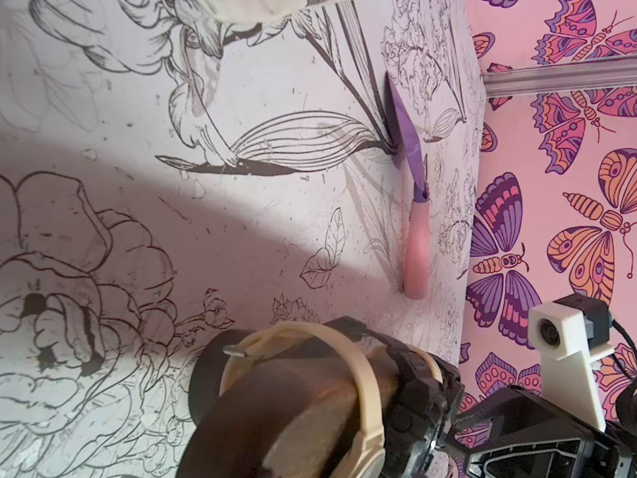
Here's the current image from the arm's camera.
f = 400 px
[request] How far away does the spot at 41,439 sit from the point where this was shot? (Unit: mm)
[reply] Its depth is about 133 mm.
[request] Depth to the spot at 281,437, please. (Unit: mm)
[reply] Maybe 97 mm.
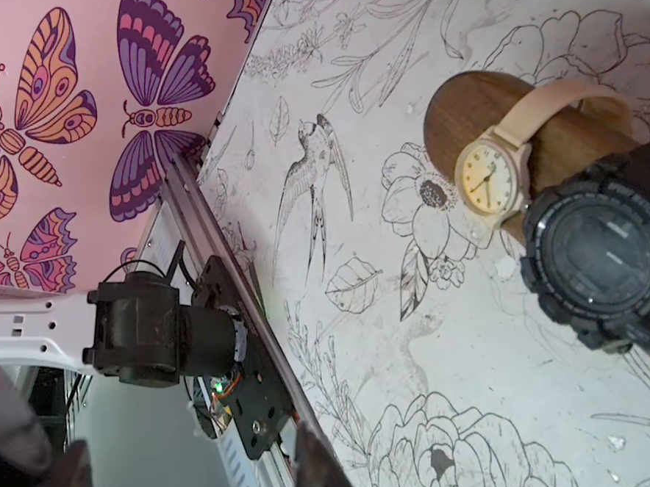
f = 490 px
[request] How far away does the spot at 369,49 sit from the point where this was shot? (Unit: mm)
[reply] Its depth is about 428 mm.
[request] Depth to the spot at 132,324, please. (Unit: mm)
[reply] Maybe 409 mm.
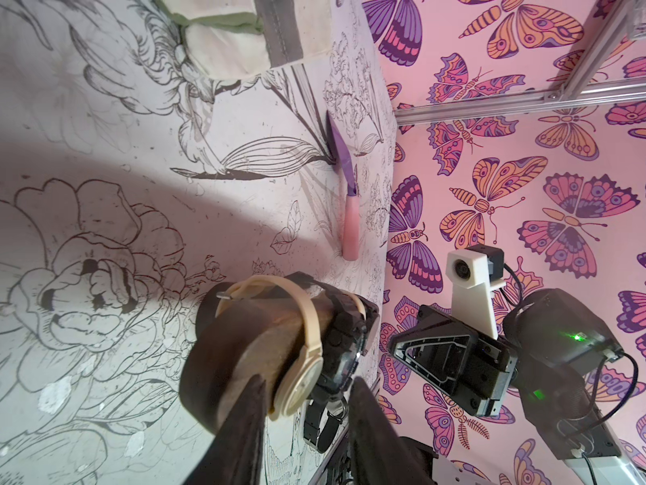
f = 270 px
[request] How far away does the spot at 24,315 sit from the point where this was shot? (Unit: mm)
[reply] Its depth is about 104 mm.
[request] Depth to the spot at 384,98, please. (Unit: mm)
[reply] Maybe 660 mm.
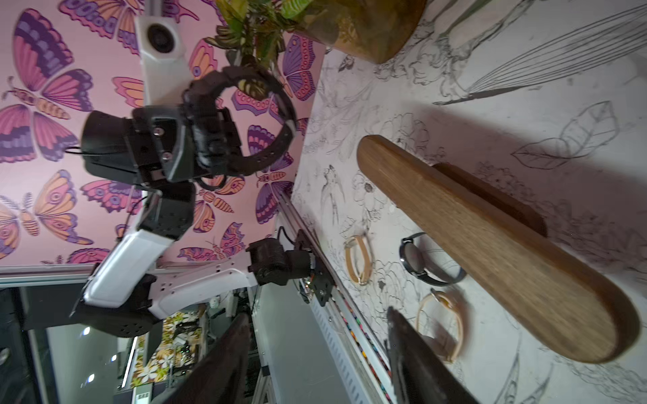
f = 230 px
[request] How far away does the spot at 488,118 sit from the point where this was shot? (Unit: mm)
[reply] Its depth is about 245 mm.
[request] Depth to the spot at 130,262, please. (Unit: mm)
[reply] Maybe 361 mm.
